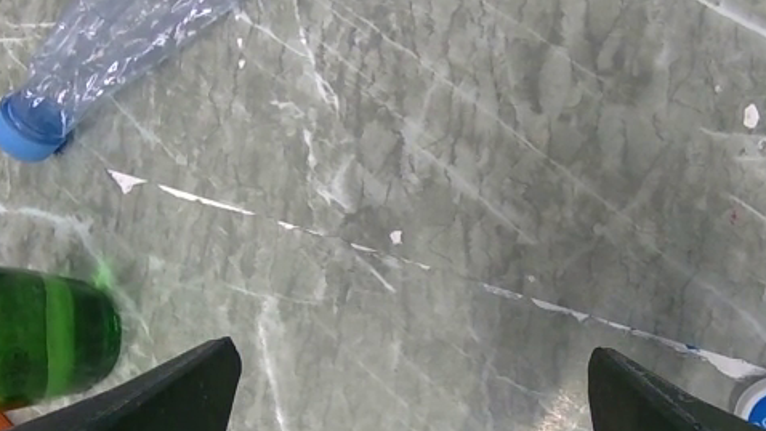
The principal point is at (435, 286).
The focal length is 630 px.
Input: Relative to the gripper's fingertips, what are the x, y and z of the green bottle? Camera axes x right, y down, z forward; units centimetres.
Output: (-17.8, 0.5, 12.3)
